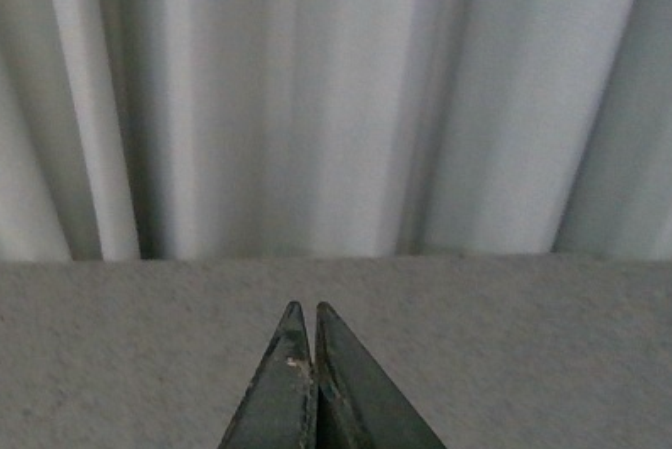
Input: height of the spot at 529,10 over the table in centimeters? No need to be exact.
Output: around 19 centimeters
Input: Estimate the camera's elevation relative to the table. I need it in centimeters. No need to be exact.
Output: around 34 centimeters
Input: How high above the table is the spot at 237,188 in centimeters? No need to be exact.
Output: around 5 centimeters
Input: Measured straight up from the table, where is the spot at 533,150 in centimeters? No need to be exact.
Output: around 9 centimeters
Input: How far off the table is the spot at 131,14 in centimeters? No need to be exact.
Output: around 19 centimeters
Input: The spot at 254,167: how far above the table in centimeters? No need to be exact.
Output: around 6 centimeters
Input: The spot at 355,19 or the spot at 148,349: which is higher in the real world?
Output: the spot at 355,19
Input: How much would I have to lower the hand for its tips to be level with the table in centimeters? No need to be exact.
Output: around 26 centimeters
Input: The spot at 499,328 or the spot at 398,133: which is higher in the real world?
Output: the spot at 398,133
